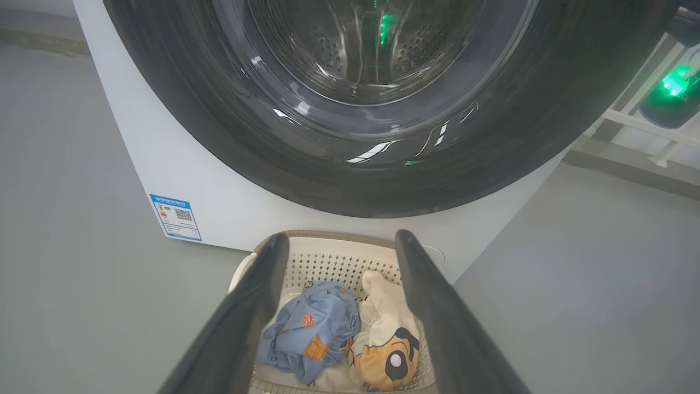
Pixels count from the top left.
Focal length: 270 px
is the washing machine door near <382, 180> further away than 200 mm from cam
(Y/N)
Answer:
Y
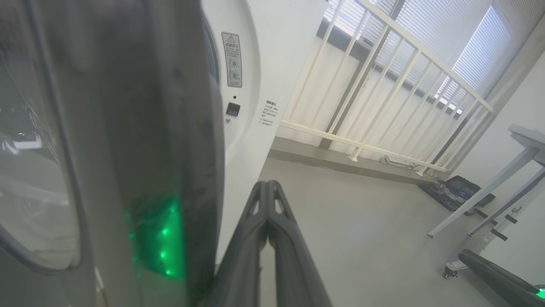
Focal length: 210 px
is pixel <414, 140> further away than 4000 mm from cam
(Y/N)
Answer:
N
